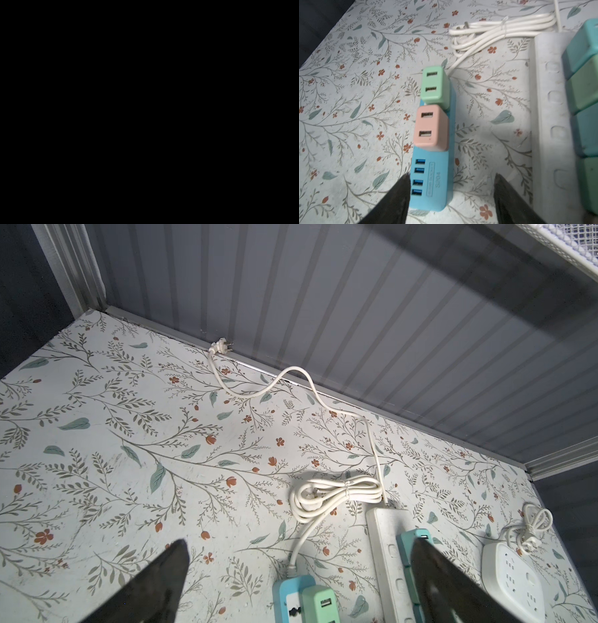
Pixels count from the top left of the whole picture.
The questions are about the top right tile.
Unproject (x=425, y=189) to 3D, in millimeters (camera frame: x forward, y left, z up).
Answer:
(149, 26, -84)

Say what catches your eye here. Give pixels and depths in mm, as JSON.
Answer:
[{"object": "pink plug", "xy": [430, 128], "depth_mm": 123}, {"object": "blue power strip", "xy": [440, 197], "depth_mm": 142}]

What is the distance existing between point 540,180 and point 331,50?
21.03 inches

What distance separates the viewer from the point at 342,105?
273 mm

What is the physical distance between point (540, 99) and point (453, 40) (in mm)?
165

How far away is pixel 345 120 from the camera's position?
256mm

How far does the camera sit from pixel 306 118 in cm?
28.6

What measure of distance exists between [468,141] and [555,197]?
105 millimetres

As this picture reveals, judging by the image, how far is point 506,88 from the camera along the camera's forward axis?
0.20 metres

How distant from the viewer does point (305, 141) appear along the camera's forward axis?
0.26 m

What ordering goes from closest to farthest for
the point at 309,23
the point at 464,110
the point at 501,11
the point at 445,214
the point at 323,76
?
the point at 445,214 < the point at 464,110 < the point at 501,11 < the point at 323,76 < the point at 309,23

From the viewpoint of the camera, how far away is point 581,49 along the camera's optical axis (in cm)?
12.6

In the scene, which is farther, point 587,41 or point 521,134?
point 521,134

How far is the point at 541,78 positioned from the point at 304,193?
405 mm

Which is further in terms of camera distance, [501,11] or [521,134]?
[501,11]

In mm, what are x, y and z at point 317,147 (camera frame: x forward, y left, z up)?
(250, 251, -63)

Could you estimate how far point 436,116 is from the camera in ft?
0.41

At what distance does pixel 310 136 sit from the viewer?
264 mm
